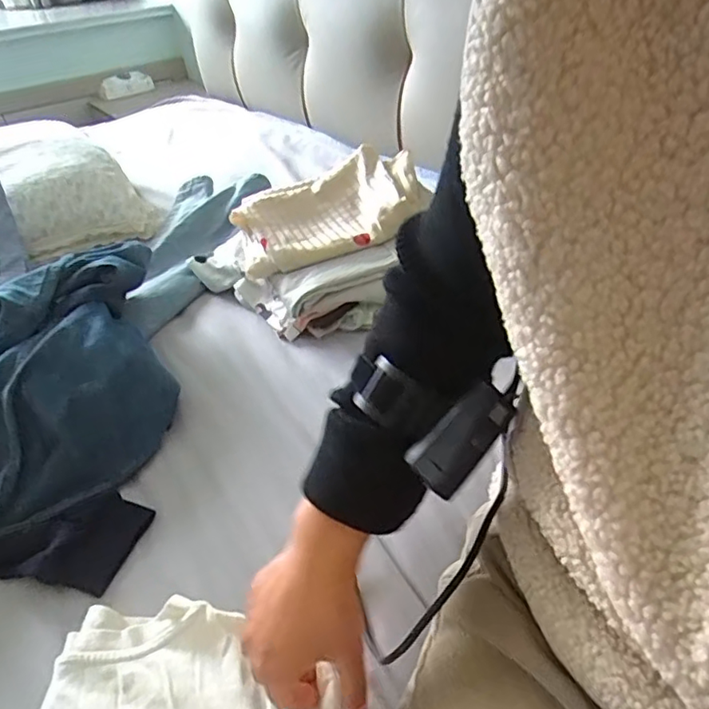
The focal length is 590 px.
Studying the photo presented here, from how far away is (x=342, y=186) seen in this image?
848 millimetres

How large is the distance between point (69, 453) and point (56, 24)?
2061 mm

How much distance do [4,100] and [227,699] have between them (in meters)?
2.123

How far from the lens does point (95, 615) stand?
46.9cm

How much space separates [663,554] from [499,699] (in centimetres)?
19.0

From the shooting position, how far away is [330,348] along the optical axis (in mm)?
758

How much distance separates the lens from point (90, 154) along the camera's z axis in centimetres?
112.4

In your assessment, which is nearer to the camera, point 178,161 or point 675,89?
point 675,89

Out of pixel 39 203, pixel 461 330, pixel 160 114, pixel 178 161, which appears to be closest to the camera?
pixel 461 330

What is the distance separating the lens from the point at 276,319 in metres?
0.803

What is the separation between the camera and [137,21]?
224.0 centimetres

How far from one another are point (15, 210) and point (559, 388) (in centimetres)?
98.4

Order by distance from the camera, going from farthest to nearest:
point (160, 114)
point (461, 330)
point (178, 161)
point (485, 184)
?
point (160, 114), point (178, 161), point (461, 330), point (485, 184)

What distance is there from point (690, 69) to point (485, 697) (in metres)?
0.313

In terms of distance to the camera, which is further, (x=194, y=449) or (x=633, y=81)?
(x=194, y=449)

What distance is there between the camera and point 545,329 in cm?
19.1

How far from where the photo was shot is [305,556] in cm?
37.0

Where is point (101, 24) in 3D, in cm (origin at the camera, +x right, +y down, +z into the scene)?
(-89.5, -116.9, 208.7)

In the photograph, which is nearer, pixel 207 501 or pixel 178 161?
pixel 207 501

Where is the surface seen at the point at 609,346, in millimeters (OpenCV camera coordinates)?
(80, -2, 185)

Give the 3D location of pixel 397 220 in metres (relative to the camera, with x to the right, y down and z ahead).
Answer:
(0.057, -0.178, 0.783)

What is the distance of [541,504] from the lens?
317 mm

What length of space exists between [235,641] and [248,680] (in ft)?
0.095
